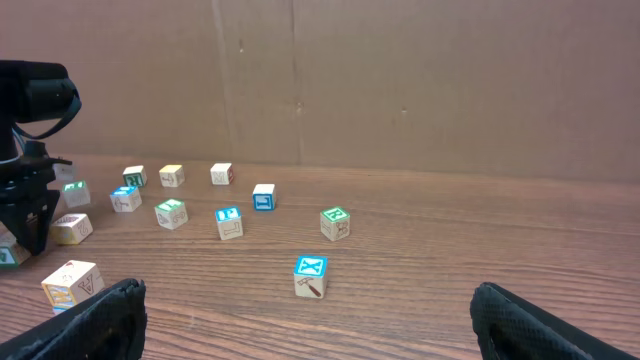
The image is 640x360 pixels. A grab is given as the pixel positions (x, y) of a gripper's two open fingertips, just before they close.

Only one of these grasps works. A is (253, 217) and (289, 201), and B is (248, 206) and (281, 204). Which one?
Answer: B

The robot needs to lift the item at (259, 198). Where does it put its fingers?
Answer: [[244, 206], [285, 198]]

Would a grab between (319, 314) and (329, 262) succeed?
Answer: Yes

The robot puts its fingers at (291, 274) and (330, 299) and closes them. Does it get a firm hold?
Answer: Yes

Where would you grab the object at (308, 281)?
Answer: [[287, 280], [337, 287]]

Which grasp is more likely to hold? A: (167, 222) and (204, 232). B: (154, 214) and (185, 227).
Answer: B

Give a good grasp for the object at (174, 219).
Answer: [[151, 224], [194, 213]]

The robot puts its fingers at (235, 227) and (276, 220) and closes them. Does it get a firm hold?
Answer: No

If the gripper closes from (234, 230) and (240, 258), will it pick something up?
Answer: No

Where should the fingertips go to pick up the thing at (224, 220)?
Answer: [[210, 233], [249, 224]]

